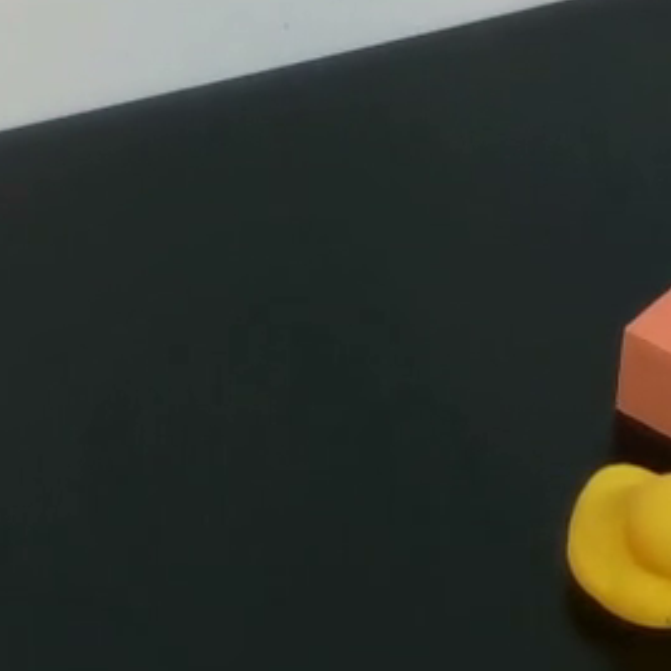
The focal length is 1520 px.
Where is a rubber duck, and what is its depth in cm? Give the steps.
Location: (649, 534)
Edge pixels: (653, 473), (653, 627)
Span in the image = 627 - 473 = 154 px
Real span ≈ 4.4 cm
Depth = focal length * real span / span in the image = 1520 * 4.4 / 154 = 43.4 cm
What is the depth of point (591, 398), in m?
0.522
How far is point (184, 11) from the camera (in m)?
0.653
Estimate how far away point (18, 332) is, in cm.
57.6
